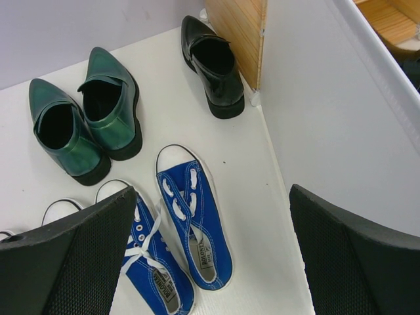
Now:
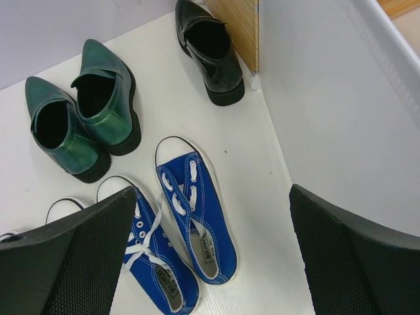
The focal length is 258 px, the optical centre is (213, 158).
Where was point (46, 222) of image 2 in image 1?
[43, 222]
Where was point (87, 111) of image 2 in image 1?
[92, 116]
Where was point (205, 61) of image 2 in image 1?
[209, 75]
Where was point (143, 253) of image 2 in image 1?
[141, 256]
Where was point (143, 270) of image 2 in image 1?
[140, 274]
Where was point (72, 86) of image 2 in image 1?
[78, 90]
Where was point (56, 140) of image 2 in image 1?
[61, 141]
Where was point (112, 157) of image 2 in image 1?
[112, 161]
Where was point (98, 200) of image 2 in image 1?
[97, 201]
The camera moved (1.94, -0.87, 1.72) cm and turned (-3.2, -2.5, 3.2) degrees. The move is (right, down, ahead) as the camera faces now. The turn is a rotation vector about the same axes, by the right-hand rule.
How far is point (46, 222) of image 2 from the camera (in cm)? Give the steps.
In image 1: (43, 222)
Lens distortion: small
Corrected for the turn = (43, 222) rotated by (3.2, 2.5, -3.2) degrees = (64, 214)
Shift in x = 64 - 46 = 18 px
Pixels from centre = 64 - 213 = -149 px
Depth = (focal length · move right - pixels from centre · move ahead) / shift = (258 · 1.94 - (-149) · 1.72) / 18 = (500.52 - (-256.28)) / 18 = 756.8 / 18 = 42.0 cm
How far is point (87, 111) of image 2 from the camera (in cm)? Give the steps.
In image 1: (92, 116)
Lens distortion: small
Corrected for the turn = (92, 116) rotated by (3.2, 2.5, -3.2) degrees = (102, 109)
Shift in x = 102 - 87 = 15 px
Pixels from centre = 102 - 213 = -111 px
Depth = (focal length · move right - pixels from centre · move ahead) / shift = (258 · 1.94 - (-111) · 1.72) / 15 = (500.52 - (-190.92)) / 15 = 691.44 / 15 = 46.1 cm
